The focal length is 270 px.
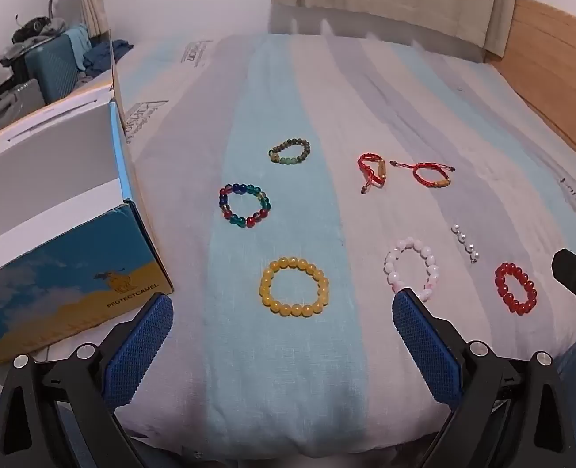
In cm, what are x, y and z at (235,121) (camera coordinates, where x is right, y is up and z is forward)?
(-9.6, 20.5, 46.1)

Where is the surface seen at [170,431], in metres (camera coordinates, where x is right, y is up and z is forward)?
(-0.094, -0.163, 0.162)

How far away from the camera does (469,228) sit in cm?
30.9

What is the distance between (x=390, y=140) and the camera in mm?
438

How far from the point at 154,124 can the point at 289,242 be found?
1.271 ft

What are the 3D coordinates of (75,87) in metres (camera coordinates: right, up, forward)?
(-0.888, 0.599, 0.748)

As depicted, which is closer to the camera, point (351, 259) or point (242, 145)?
point (351, 259)

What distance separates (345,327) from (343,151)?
0.275 m

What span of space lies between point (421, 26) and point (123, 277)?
153.9 centimetres

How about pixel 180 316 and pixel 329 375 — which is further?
pixel 180 316

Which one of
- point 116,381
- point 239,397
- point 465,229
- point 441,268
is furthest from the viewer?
point 465,229

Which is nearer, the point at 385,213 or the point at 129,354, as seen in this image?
the point at 129,354

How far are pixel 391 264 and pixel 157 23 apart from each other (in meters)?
1.381

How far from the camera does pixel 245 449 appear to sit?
6.35 inches

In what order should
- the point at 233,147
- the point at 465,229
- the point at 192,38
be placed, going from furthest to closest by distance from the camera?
1. the point at 192,38
2. the point at 233,147
3. the point at 465,229

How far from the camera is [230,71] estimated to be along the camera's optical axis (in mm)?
694

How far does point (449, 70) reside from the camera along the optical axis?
87.5 cm

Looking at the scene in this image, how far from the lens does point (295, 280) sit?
259 mm

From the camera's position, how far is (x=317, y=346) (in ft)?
0.714

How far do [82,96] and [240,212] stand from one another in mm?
464

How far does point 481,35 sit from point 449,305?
1.469 metres

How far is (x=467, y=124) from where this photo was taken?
55.0 centimetres

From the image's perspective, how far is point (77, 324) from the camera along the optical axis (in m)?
0.188
